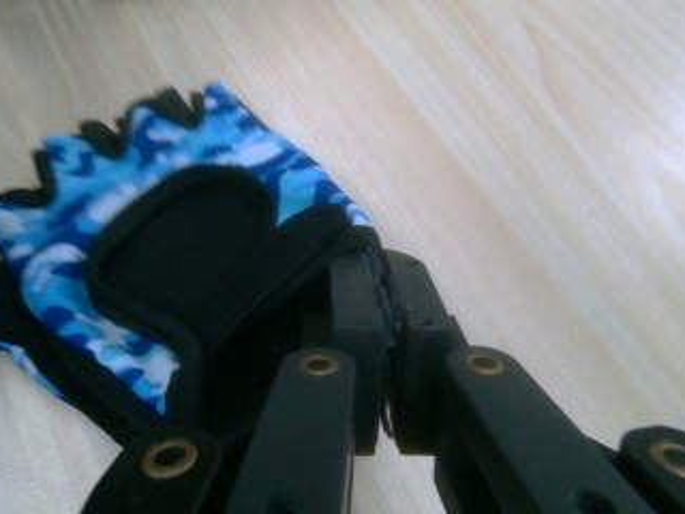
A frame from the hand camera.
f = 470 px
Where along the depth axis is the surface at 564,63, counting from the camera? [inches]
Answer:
The depth is 8 in.
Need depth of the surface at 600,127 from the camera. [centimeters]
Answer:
Looks like 18 cm.
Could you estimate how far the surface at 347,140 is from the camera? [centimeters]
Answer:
Roughly 17 cm from the viewpoint.
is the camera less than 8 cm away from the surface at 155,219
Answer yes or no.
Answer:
no
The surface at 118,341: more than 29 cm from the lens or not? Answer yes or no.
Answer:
no
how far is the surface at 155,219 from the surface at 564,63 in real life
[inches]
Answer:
7 in or so.
